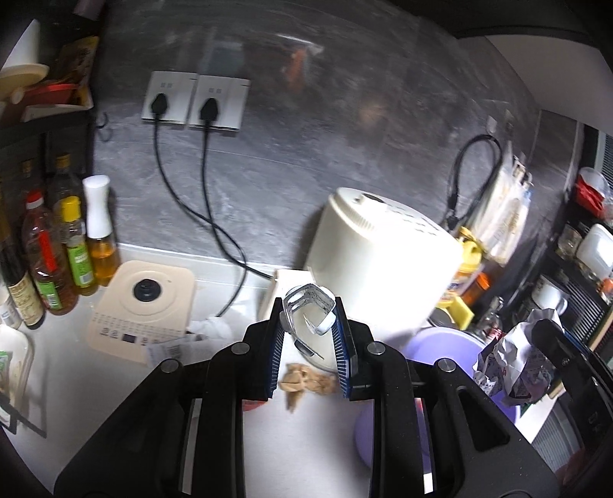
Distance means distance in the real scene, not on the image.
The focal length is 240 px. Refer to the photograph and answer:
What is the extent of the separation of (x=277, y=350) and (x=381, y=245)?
18.8 cm

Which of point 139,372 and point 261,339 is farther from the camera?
point 139,372

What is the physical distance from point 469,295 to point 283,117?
766 millimetres

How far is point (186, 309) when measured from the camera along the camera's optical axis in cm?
34.7

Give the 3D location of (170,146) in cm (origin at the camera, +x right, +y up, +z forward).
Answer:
(-22.8, 16.7, 32.5)

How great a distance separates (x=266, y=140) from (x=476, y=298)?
0.755 m

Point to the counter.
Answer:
[115,386]

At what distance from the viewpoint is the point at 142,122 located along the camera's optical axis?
0.941 feet

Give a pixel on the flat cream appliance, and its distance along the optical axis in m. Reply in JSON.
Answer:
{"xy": [141, 306], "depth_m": 0.311}

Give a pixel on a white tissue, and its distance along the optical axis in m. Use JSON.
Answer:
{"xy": [210, 326], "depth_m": 0.333}

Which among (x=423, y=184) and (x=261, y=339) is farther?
(x=423, y=184)

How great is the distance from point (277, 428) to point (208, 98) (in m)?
0.485

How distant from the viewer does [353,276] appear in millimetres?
272

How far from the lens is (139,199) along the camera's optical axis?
354mm

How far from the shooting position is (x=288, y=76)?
30.9 centimetres

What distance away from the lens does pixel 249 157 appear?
36.9cm

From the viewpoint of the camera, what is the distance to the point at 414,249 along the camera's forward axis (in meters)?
0.245

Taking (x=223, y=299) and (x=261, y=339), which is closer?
(x=261, y=339)

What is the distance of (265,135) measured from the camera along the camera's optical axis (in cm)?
35.5

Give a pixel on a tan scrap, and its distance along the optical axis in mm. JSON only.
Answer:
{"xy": [307, 381], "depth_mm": 309}

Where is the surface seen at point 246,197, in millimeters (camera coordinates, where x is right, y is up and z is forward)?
(-106, 87, 405)
